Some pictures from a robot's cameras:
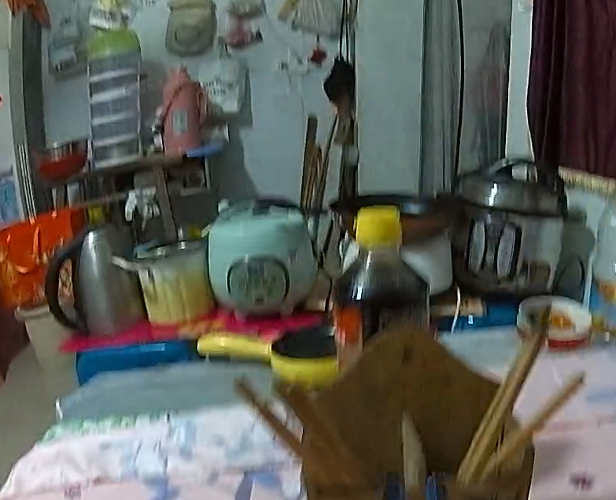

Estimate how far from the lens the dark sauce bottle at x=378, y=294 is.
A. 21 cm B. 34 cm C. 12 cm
B
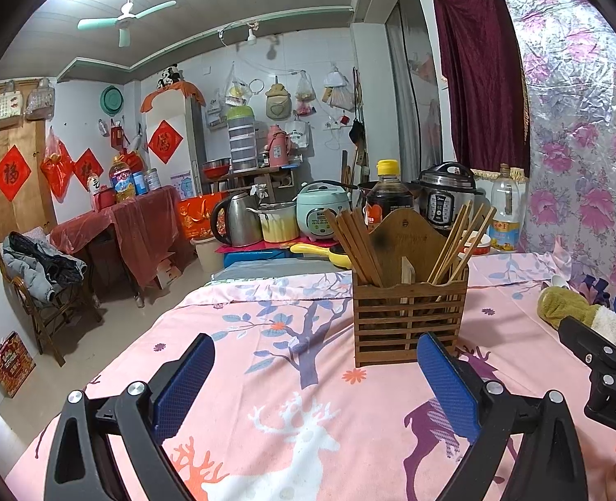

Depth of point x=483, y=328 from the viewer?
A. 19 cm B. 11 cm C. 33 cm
C
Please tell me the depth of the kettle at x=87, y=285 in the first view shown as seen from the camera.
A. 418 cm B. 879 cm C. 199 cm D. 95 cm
D
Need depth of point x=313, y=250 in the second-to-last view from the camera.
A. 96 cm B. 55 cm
A
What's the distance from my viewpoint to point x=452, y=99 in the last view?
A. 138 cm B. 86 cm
B
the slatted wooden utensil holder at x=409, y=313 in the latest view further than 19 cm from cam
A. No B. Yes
B
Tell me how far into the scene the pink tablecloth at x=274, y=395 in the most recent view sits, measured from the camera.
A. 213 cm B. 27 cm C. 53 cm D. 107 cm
B
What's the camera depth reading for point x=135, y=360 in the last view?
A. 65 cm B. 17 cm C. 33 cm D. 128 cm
C
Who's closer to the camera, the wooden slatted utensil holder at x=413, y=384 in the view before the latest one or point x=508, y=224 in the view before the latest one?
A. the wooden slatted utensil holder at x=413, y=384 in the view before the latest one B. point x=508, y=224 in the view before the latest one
A
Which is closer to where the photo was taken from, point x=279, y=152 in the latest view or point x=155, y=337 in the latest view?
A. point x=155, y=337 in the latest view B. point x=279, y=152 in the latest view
A
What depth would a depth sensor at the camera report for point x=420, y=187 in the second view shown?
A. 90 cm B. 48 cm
A
